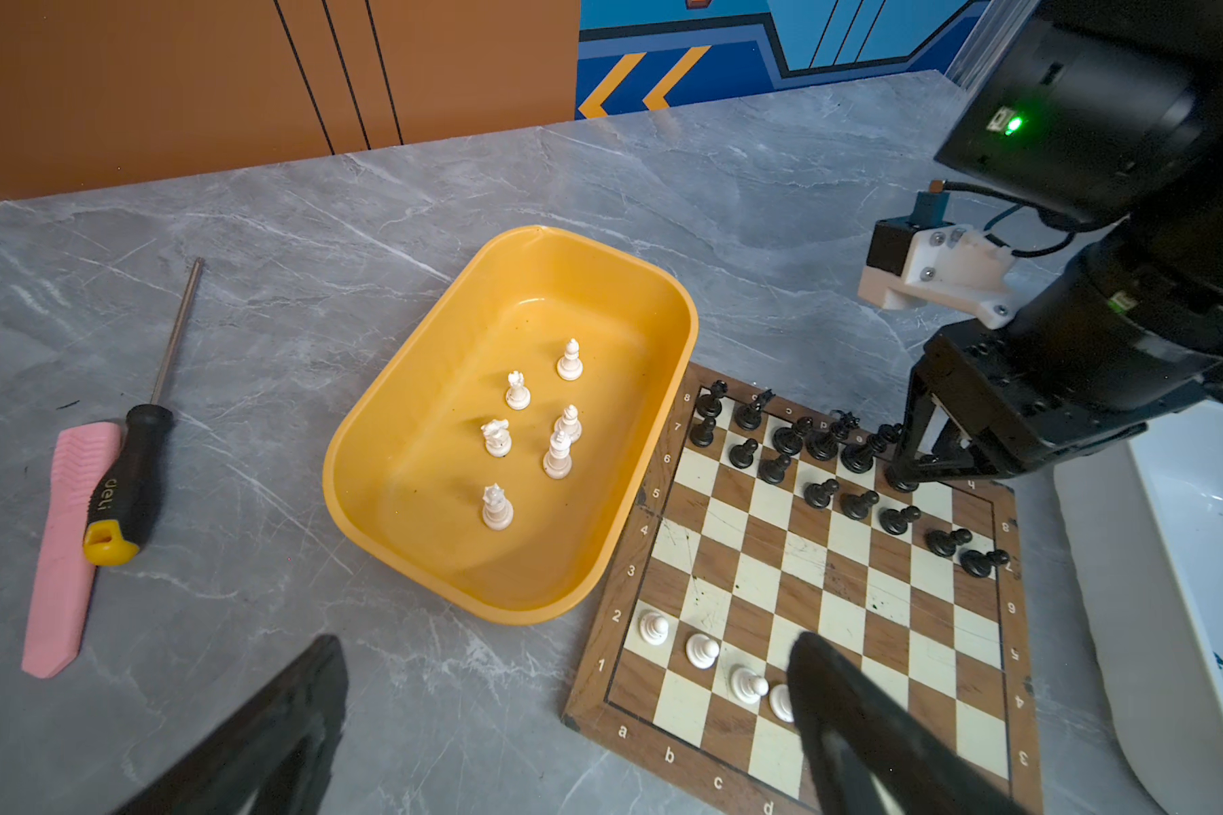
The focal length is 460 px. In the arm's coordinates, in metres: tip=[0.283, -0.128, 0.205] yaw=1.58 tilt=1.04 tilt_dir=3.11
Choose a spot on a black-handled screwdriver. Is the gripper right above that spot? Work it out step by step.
Black-handled screwdriver: pixel (125, 487)
Where the gripper would land: (543, 695)
Error right in the picture ≈ -0.252 m
Error up in the picture ≈ 0.102 m
Picture right, in the arm's axes = (cos(yaw), sin(yaw)) = (cos(1.58), sin(1.58)) = (-0.009, 1.000)
Picture up, in the arm's axes = (-sin(yaw), cos(yaw)) = (-1.000, -0.009)
Move = error right × picture right + error up × picture up = -0.252 × (-0.009, 1.000) + 0.102 × (-1.000, -0.009) = (-0.100, -0.253) m
Goal = tip + move = (0.283, -0.128) + (-0.100, -0.253) = (0.183, -0.381) m
Distance to move = √((-0.100)² + (-0.253)²) = 0.272 m
Lined up (within 0.02 m)? 0.272 ≥ 0.02, so no
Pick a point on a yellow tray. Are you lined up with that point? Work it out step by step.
Yellow tray: pixel (330, 487)
Where the gripper would land: (543, 695)
Error right in the picture ≈ -0.114 m
Error up in the picture ≈ 0.087 m
Picture right, in the arm's axes = (cos(yaw), sin(yaw)) = (cos(1.58), sin(1.58)) = (-0.009, 1.000)
Picture up, in the arm's axes = (-sin(yaw), cos(yaw)) = (-1.000, -0.009)
Move = error right × picture right + error up × picture up = -0.114 × (-0.009, 1.000) + 0.087 × (-1.000, -0.009) = (-0.086, -0.115) m
Goal = tip + move = (0.283, -0.128) + (-0.086, -0.115) = (0.197, -0.243) m
Distance to move = √((-0.086)² + (-0.115)²) = 0.144 m
Lined up (within 0.02 m)? 0.144 ≥ 0.02, so no
